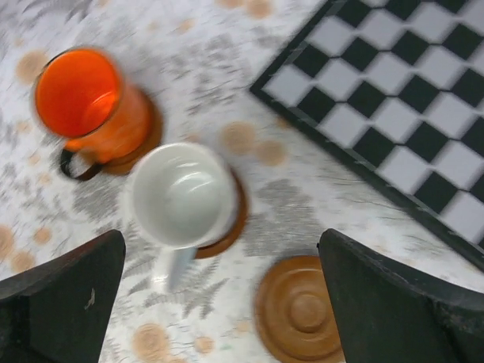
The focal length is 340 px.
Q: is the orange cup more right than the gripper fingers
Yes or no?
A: No
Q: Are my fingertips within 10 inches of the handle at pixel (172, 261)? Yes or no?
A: Yes
